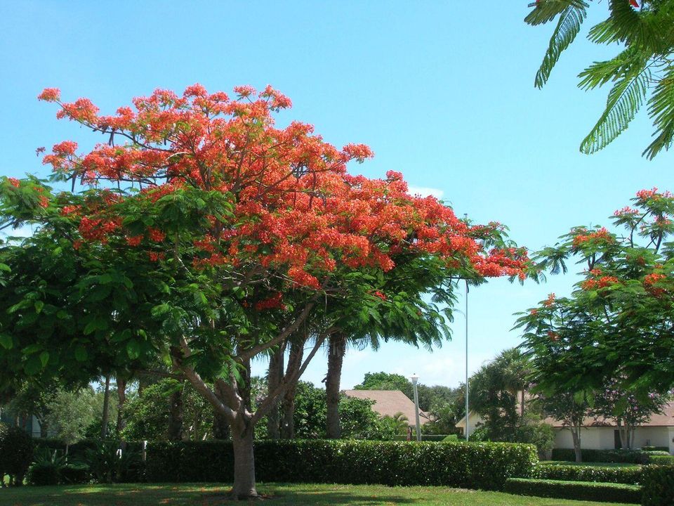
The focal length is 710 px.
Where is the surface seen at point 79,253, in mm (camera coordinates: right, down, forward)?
(-4669, 6, 12914)

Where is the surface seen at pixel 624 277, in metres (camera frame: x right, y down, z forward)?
(5.77, 0.49, 14.30)

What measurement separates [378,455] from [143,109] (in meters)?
13.5

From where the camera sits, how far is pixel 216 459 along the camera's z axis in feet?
76.6

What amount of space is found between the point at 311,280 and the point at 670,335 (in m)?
6.40

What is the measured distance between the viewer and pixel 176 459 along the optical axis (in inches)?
931

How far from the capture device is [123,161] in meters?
13.6

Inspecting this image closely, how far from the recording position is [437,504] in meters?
16.4

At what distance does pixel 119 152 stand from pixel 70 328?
3672 millimetres

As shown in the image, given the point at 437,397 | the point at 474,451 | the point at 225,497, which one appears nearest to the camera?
the point at 225,497

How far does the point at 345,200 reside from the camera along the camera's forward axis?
562 inches

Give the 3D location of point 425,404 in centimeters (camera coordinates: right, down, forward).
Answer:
(986, 1693, 7962)

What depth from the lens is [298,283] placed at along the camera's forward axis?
13.5 metres

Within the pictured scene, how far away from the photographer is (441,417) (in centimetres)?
4947

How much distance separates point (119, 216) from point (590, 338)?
928 cm

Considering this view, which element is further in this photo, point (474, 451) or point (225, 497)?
point (474, 451)

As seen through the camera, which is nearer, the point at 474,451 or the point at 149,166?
the point at 149,166

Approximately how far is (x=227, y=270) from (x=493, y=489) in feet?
37.5

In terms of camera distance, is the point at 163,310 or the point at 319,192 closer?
the point at 163,310

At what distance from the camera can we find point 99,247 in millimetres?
13500

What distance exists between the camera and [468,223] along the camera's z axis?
17.8m

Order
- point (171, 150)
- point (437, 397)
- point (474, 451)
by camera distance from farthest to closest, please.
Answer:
point (437, 397), point (474, 451), point (171, 150)

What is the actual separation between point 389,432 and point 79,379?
19.5 m
